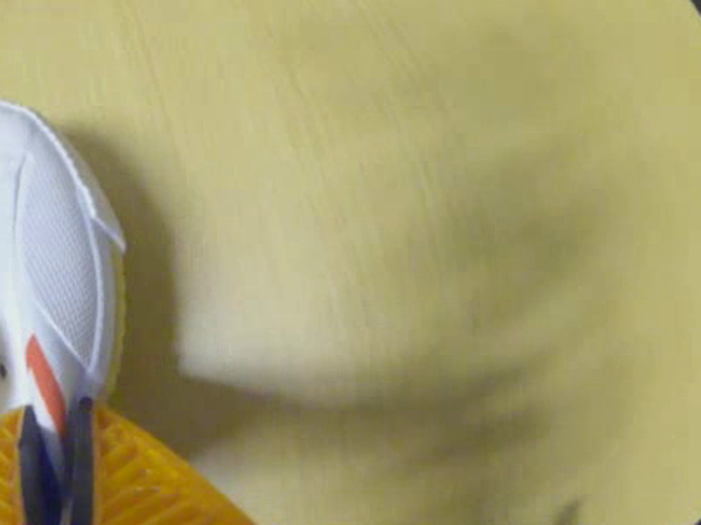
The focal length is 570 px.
How far does point (453, 343) lie from the point of view of this shot in millimetres? No need to be exact. roughly 236 millimetres
Which lies at the greater depth: point (311, 399) or point (0, 388)? point (311, 399)
Tell me the distance from the viewpoint to point (450, 158). Measure in millimetres. No need to be exact. roughly 242 millimetres
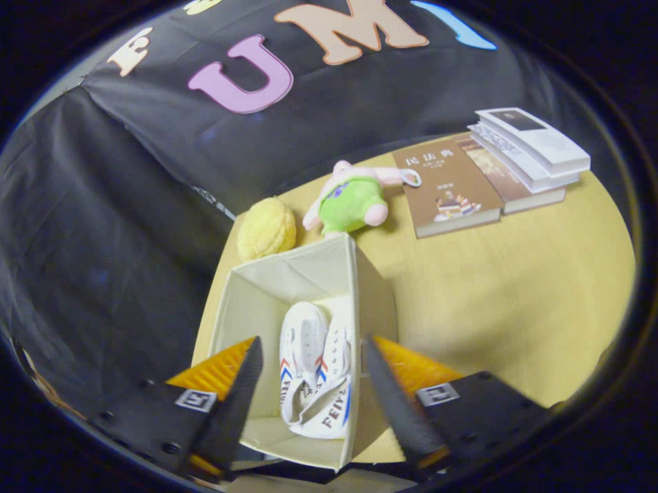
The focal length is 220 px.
How far does point (478, 310) lie from the point of view of this shot in millimetres? No need to be exact. roughly 266 millimetres
Which lies at the greater depth: point (296, 88) or point (450, 362)? point (296, 88)
Tell me the distance from the viewpoint to point (201, 282). Measure in millimetres. No need to be exact. roughly 735 millimetres
